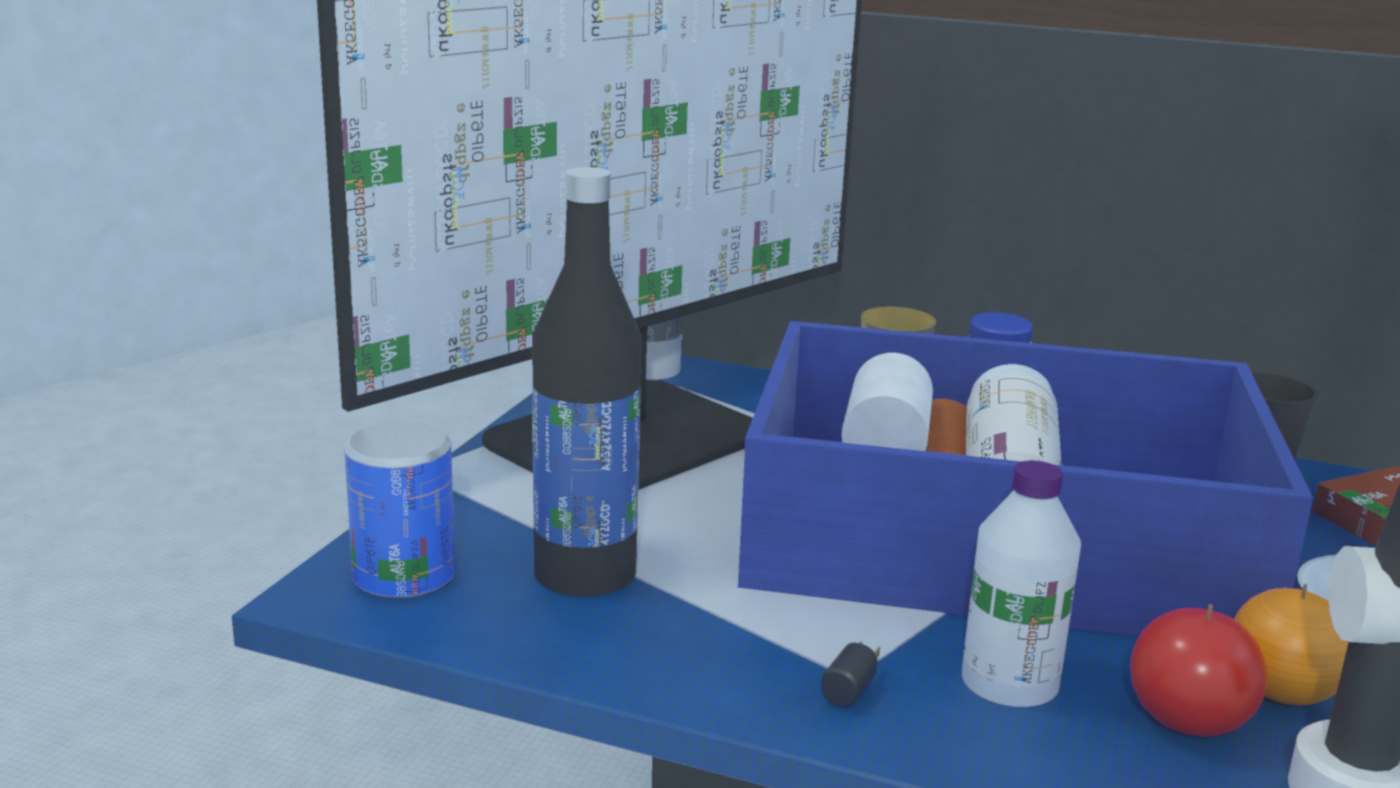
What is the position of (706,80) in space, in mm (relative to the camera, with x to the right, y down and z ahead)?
(6, -268, 1228)

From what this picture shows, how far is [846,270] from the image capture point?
1636 mm

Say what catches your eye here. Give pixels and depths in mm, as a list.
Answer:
- monitor (497, 147): 1091 mm
- mug (889, 404): 1088 mm

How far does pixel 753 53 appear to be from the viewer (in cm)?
126.0

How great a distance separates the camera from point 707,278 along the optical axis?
1.30 m

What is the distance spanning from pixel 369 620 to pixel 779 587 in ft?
0.96

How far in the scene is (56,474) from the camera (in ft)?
9.59

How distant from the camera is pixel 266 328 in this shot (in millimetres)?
3746

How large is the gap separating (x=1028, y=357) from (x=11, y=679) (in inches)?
69.61

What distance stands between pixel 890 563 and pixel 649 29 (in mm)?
473

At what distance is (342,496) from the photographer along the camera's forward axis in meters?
2.88

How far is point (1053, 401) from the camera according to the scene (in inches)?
45.34

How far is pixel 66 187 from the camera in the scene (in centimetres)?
325.7

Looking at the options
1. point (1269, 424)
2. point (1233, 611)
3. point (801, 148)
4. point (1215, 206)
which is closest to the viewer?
point (1233, 611)

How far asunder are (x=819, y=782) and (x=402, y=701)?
4.855 feet

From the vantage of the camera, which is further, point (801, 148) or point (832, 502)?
point (801, 148)

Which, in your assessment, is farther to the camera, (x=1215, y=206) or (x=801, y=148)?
(x=1215, y=206)

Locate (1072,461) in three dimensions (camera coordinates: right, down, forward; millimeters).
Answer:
(320, 58, 1237)
